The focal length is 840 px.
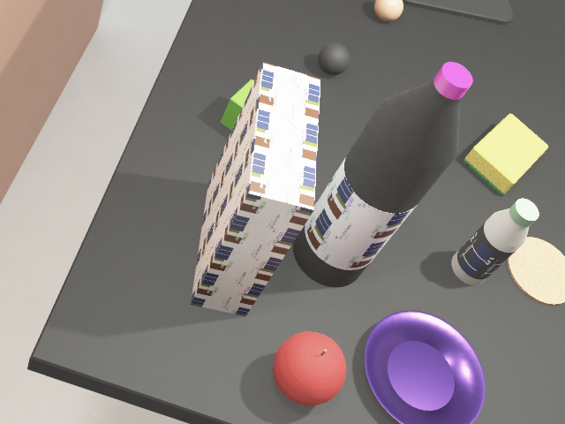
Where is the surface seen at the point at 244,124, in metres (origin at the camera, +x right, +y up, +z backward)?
(-0.038, 0.085, -0.826)

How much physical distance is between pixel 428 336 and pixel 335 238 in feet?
0.557

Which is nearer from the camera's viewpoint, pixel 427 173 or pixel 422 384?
pixel 427 173

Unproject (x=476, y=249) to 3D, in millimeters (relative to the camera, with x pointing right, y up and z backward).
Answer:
(227, -44, -978)

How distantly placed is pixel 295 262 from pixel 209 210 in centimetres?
11.8

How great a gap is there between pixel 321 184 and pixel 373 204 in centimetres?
21.3

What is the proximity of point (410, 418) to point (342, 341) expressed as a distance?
0.109 metres

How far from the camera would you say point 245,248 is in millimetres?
786

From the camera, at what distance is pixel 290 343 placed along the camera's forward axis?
0.829 metres

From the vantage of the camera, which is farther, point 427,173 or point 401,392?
point 401,392

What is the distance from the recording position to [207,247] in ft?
2.832

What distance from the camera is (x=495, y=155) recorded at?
1114 millimetres

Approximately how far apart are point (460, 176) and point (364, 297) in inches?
10.30

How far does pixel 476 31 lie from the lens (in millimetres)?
1310

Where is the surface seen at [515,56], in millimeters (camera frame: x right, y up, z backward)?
(366, 245, -1309)

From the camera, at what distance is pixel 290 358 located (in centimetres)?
81.5

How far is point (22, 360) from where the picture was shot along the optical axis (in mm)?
1755

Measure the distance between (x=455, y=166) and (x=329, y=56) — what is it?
225 millimetres

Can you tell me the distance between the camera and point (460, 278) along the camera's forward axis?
3.333 ft

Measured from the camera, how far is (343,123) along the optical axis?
3.609 ft
